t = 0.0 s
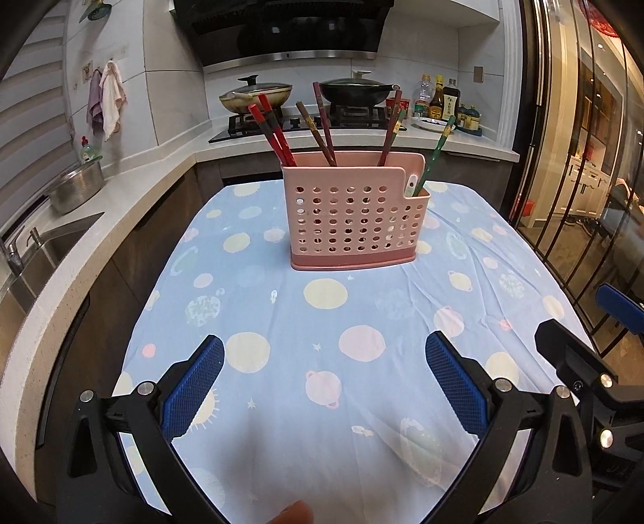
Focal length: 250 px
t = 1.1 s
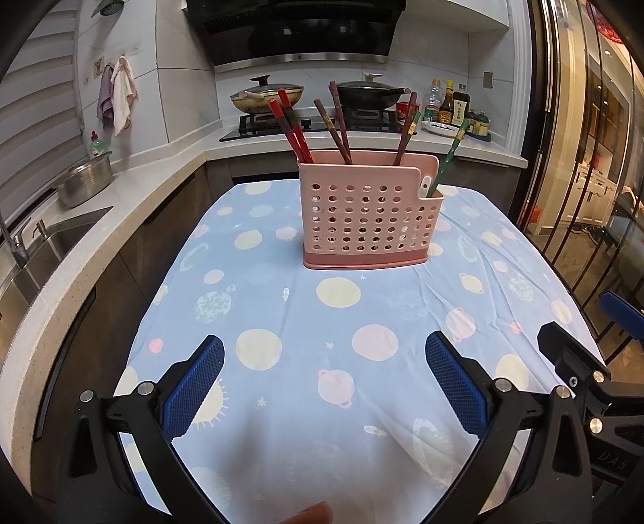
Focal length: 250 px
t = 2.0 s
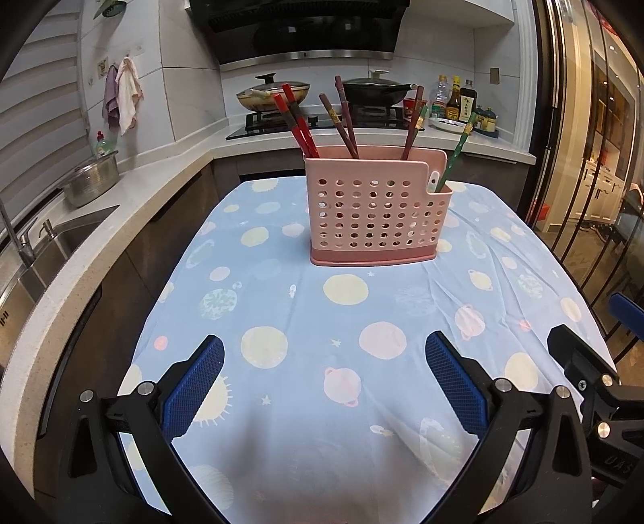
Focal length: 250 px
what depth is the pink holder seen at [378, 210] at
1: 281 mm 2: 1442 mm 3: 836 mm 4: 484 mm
1
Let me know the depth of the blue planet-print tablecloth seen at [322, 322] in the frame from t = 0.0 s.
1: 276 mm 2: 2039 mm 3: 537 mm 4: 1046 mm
1
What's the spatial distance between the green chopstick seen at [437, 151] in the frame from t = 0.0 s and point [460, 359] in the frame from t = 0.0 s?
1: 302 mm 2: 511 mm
1
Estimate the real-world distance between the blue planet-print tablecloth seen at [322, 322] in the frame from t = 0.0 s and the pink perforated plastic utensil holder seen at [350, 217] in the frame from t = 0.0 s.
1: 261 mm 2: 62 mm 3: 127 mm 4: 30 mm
3
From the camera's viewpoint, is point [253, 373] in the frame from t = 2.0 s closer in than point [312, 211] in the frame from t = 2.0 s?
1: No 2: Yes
2
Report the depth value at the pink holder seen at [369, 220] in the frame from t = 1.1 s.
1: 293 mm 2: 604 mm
1
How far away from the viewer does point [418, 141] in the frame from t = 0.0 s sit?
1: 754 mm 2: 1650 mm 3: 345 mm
1
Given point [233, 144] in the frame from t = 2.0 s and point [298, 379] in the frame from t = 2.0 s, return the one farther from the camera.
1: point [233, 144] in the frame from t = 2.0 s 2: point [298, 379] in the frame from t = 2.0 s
1
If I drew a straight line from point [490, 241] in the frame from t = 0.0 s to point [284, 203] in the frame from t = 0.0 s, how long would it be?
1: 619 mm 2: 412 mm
2
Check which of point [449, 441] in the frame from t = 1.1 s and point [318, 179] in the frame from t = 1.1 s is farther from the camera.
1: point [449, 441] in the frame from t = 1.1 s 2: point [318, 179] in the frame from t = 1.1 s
2
